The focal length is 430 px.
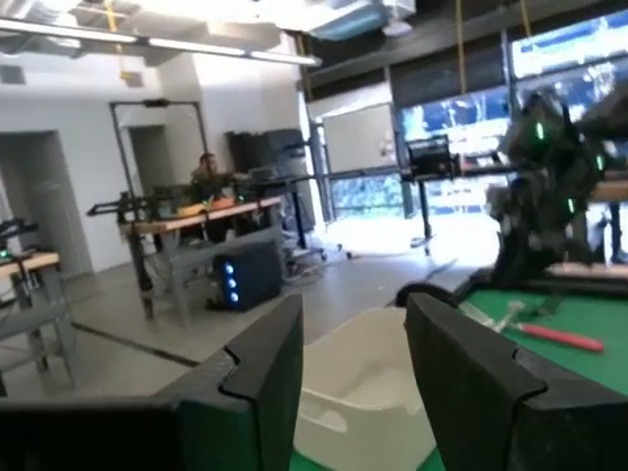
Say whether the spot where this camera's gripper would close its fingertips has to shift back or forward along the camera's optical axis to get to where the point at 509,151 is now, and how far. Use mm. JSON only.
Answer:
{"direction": "forward", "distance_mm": 418}

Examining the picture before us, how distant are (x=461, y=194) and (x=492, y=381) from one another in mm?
5044

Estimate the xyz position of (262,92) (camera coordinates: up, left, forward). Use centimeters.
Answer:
(182.0, 65.7, 540.5)

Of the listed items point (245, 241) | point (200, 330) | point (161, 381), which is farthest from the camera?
point (245, 241)

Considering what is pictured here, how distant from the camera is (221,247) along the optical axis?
3712mm

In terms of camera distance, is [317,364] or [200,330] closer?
[317,364]

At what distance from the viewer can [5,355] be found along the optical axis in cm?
306.4

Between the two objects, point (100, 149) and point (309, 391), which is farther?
point (100, 149)

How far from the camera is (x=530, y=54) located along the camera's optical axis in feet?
13.657

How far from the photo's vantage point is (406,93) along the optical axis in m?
4.923

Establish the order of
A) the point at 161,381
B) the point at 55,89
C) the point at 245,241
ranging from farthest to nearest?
the point at 55,89 > the point at 245,241 > the point at 161,381

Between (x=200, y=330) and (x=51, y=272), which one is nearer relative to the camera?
(x=51, y=272)

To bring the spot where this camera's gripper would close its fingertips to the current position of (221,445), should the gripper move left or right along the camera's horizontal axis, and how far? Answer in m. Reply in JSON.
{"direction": "left", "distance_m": 0.020}

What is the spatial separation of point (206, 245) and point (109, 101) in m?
2.785

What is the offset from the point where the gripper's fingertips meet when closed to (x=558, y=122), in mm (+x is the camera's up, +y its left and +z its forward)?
(157, -284, 399)

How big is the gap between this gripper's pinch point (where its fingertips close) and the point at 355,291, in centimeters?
360.4

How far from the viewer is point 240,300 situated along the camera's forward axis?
11.840 ft

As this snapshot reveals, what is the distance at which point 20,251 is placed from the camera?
2.798 meters

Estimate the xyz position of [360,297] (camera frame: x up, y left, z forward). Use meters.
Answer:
(-0.512, -0.382, 3.483)

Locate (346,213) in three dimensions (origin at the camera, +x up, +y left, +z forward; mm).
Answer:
(286, -428, 5673)

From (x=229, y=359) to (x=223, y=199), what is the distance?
3938mm

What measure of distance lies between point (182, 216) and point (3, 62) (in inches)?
121.99

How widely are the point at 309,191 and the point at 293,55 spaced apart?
5.514 ft

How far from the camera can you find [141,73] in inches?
213.02

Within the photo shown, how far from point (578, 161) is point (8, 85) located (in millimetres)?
5682

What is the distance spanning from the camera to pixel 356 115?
5.338 metres

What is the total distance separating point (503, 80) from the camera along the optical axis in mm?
4339
